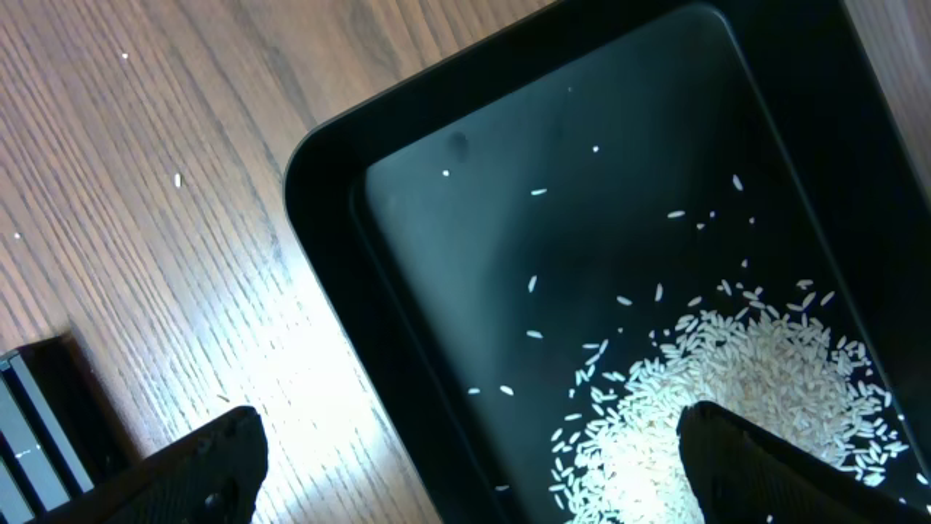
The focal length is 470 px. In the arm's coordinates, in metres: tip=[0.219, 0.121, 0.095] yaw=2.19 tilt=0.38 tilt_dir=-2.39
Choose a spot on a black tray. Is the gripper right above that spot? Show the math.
Black tray: pixel (700, 108)
Spot straight below the gripper: (479, 325)
Offset right in the picture ≈ 0.086 m
Offset up in the picture ≈ 0.088 m
Picture right, in the arm's axes = (cos(yaw), sin(yaw)) = (cos(2.19), sin(2.19)) = (-0.580, 0.814)
Picture up, in the arm's axes = (-sin(yaw), cos(yaw)) = (-0.814, -0.580)
Move = offset right × picture right + offset up × picture up = 0.086 × (-0.580, 0.814) + 0.088 × (-0.814, -0.580) = (-0.122, 0.019) m
Target = tip + move = (0.219, 0.121) + (-0.122, 0.019) = (0.097, 0.140) m
Distance to move = √((-0.122)² + 0.019²) = 0.123 m
Lined up (within 0.02 m)? 0.123 ≥ 0.02, so no
